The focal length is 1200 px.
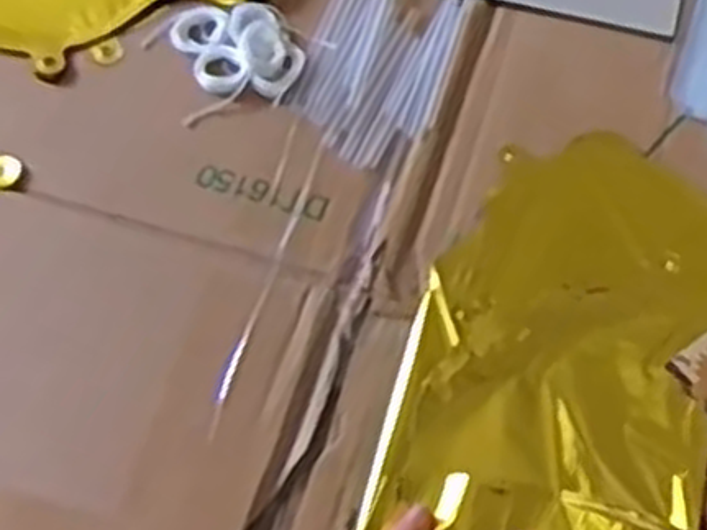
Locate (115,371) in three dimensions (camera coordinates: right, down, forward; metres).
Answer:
(-0.105, 0.047, 0.551)

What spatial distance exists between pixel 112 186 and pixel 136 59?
7.2 centimetres

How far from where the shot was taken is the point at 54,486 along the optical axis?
528mm

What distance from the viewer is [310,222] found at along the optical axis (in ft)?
1.885

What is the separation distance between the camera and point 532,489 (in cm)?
50.9

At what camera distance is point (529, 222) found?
1.830 feet

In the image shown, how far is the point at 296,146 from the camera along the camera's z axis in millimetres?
593

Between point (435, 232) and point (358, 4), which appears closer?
point (435, 232)

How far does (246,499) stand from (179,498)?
28 millimetres

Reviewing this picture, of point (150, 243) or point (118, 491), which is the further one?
point (150, 243)

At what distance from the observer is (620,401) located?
515 millimetres

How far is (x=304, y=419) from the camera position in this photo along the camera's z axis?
534 mm

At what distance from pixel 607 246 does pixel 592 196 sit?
0.093ft

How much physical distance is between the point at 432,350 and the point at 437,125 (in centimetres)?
12.1

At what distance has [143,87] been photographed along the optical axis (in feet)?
2.013

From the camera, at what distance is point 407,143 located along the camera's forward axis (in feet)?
1.928

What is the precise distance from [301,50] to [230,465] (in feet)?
0.701

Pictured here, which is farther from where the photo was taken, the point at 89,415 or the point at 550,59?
the point at 550,59

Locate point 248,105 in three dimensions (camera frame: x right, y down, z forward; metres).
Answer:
(-0.051, -0.079, 0.601)

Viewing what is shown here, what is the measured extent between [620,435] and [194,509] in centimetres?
18.5

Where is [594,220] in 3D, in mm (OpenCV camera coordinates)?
(113, -21, 555)
